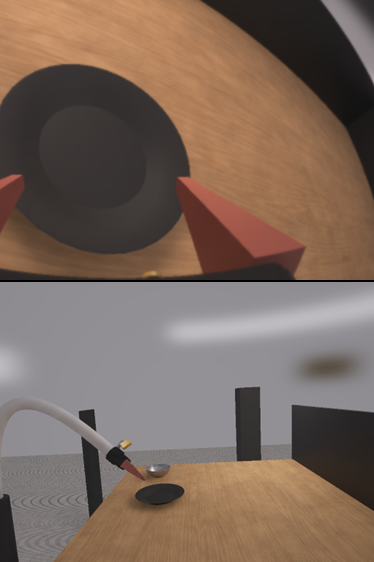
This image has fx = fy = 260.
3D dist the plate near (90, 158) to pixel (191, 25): 460 millimetres
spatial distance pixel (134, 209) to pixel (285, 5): 896 millimetres
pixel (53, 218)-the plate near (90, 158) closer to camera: pixel (53, 218)
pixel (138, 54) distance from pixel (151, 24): 122 millimetres
